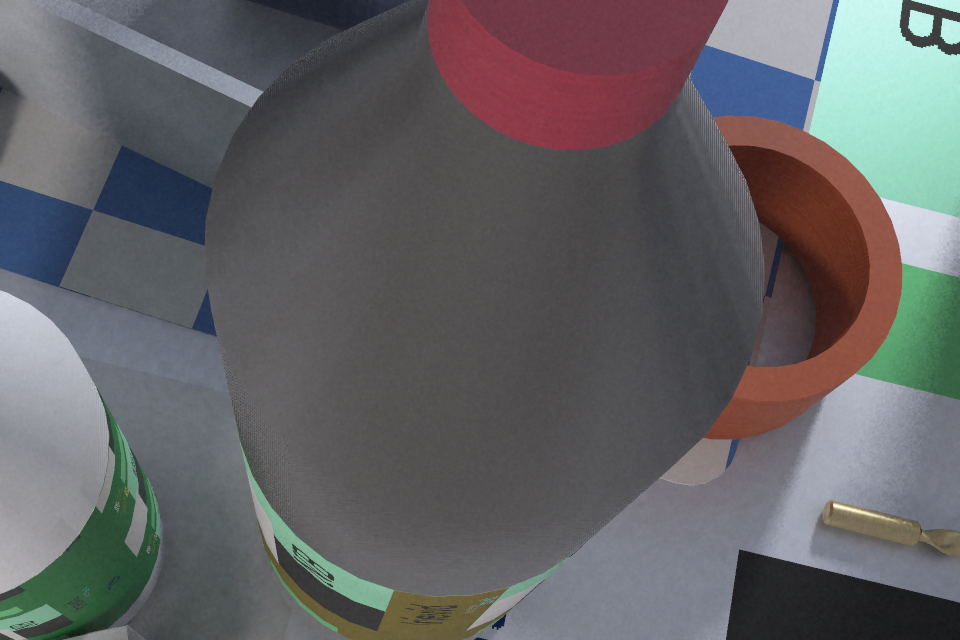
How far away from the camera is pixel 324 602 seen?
1.060 feet

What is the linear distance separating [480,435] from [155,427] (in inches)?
10.61

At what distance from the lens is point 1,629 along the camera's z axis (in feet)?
1.076

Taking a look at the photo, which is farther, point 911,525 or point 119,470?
point 911,525

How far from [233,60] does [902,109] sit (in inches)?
9.87

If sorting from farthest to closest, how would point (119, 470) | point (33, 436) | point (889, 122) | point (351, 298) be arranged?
point (889, 122), point (119, 470), point (33, 436), point (351, 298)

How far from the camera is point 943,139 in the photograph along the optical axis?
495 millimetres

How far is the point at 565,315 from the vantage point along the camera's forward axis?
6.41 inches

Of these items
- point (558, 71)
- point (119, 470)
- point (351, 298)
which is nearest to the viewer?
point (558, 71)

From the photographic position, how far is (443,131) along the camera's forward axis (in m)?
0.148

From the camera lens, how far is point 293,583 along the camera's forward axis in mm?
340

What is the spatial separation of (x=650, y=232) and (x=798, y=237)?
31.6 cm

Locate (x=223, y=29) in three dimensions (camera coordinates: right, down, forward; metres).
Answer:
(-0.092, -0.104, 0.470)

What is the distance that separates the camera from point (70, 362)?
28.0 centimetres

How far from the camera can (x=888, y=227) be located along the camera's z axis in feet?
1.391

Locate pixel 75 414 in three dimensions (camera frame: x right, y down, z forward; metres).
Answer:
(-0.085, 0.020, 0.275)

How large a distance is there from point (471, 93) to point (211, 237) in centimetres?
7.2

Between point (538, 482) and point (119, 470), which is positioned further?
point (119, 470)

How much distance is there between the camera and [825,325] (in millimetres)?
451

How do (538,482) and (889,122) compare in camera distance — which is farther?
(889,122)

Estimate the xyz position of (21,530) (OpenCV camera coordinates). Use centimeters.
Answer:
(-9.3, 4.3, 26.6)

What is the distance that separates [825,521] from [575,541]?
9.07 inches

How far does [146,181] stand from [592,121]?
1.120 feet
